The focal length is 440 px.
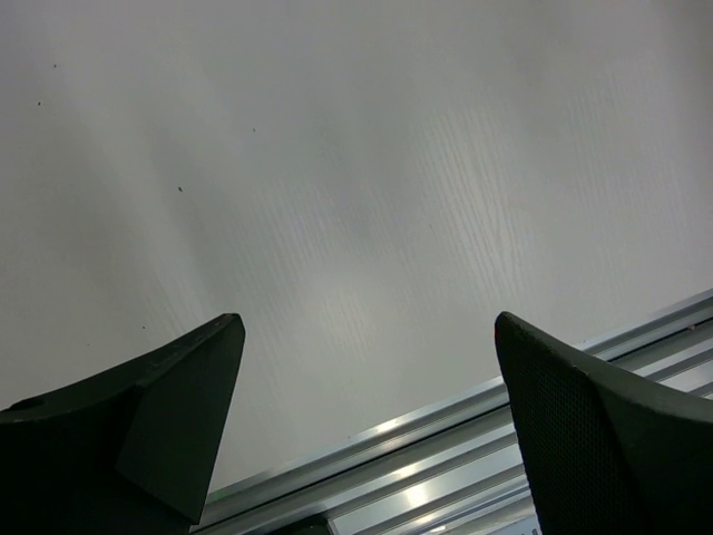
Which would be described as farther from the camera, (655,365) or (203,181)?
(655,365)

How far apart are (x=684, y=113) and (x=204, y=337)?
1.180ft

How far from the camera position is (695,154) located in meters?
0.32

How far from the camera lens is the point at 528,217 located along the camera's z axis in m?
0.31

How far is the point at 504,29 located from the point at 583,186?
12.1cm

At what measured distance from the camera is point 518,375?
0.403ft

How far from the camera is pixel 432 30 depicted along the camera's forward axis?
10.88 inches

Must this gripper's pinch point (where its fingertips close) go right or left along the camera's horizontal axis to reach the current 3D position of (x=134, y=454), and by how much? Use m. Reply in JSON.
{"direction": "left", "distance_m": 0.047}

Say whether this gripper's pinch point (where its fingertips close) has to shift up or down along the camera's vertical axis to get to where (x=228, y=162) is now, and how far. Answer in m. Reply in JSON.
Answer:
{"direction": "up", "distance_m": 0.086}

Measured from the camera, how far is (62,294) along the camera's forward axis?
27.5 cm

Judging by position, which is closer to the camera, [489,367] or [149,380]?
[149,380]

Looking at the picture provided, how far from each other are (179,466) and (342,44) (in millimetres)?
253

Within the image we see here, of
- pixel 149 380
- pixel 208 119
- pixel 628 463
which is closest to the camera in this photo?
pixel 628 463

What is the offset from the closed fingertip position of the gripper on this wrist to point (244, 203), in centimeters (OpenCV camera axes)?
(-7.7, -6.1, 13.1)

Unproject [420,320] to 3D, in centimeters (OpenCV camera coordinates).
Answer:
(4.2, 3.7, 31.2)

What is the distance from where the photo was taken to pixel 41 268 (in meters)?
0.27

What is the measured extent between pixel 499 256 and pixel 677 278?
0.15 m

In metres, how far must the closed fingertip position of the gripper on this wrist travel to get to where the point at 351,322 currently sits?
0.16

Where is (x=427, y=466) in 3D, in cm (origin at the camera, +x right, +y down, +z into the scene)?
(5.0, 15.3, 33.5)

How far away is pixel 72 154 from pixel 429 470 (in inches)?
13.01

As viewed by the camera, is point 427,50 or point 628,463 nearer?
point 628,463

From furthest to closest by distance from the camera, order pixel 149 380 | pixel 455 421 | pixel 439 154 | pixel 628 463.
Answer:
pixel 455 421, pixel 439 154, pixel 149 380, pixel 628 463

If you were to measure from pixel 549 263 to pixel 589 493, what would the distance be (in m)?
0.26

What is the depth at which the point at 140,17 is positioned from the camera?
0.829ft

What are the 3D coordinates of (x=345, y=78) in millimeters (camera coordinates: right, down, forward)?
(-10, -120, 275)

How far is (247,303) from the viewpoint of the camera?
29.3 centimetres

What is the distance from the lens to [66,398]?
0.08 meters
